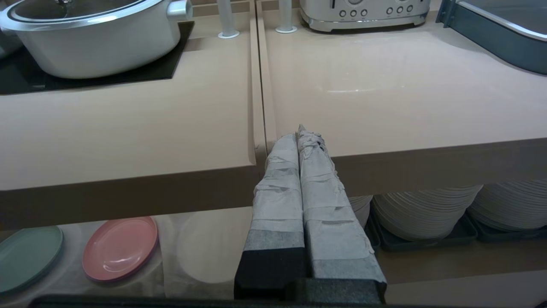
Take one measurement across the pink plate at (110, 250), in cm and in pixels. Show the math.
True span ≈ 18.7 cm
Edge pixels: (83, 253), (154, 246)
Apparent span = √((154 - 83)² + (253 - 246)²) = 71 px
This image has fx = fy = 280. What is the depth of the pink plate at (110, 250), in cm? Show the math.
Distance = focal length · true span / apparent span = 280 · 18.7 / 71 = 73.7 cm
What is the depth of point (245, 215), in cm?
75.2
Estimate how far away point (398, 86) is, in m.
0.453
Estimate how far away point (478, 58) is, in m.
0.510
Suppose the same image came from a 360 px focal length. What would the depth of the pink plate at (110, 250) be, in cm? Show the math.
Distance = focal length · true span / apparent span = 360 · 18.7 / 71 = 94.8 cm
